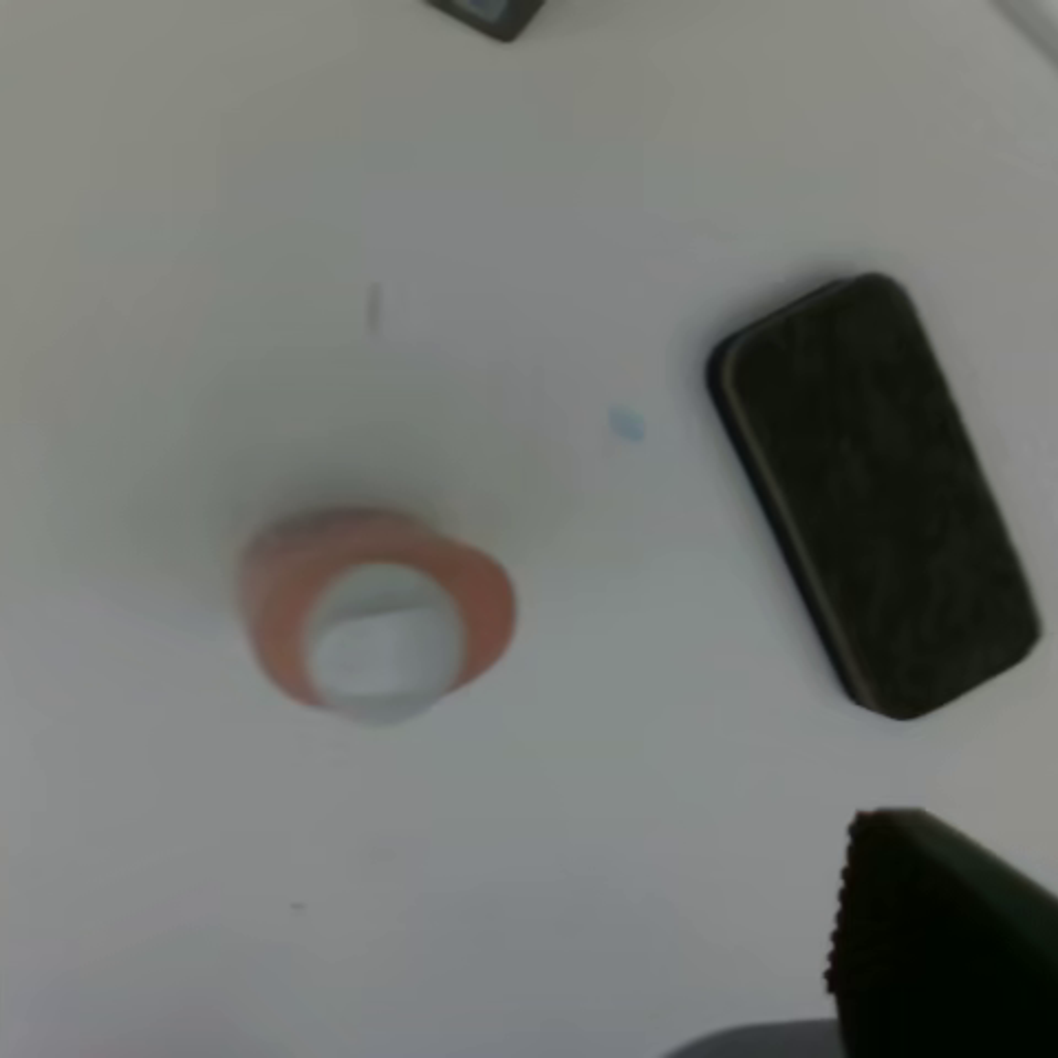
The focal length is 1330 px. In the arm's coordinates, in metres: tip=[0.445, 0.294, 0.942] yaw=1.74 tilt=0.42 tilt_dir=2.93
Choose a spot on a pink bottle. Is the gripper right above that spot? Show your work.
Pink bottle: pixel (373, 620)
Spot straight below the gripper: (243, 643)
Offset right in the picture ≈ 0.015 m
Offset up in the picture ≈ 0.015 m
Picture right, in the arm's axes = (cos(yaw), sin(yaw)) = (cos(1.74), sin(1.74)) = (-0.168, 0.986)
Picture up, in the arm's axes = (-sin(yaw), cos(yaw)) = (-0.986, -0.168)
Move = offset right · picture right + offset up · picture up = 0.015 · (-0.168, 0.986) + 0.015 · (-0.986, -0.168) = (-0.017, 0.012) m
Goal = tip + move = (0.445, 0.294) + (-0.017, 0.012) = (0.428, 0.306) m
Length of the move = √((-0.017)² + 0.012²) = 0.021 m
Lined up (within 0.02 m)? 0.021 ≥ 0.02, so no
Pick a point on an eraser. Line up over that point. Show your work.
Eraser: pixel (880, 519)
Spot straight below the gripper: (243, 643)
Offset right in the picture ≈ 0.165 m
Offset up in the picture ≈ 0.031 m
Picture right, in the arm's axes = (cos(yaw), sin(yaw)) = (cos(1.74), sin(1.74)) = (-0.168, 0.986)
Picture up, in the arm's axes = (-sin(yaw), cos(yaw)) = (-0.986, -0.168)
Move = offset right · picture right + offset up · picture up = 0.165 · (-0.168, 0.986) + 0.031 · (-0.986, -0.168) = (-0.058, 0.157) m
Goal = tip + move = (0.445, 0.294) + (-0.058, 0.157) = (0.387, 0.451) m
Length of the move = √((-0.058)² + 0.157²) = 0.167 m
Lined up to begin with (within 0.02 m)? 0.167 ≥ 0.02, so no
